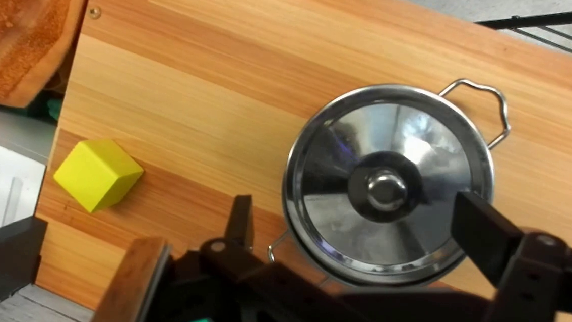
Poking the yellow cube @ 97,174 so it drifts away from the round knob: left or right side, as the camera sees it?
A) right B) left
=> A
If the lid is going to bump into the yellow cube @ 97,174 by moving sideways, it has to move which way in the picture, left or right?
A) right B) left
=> B
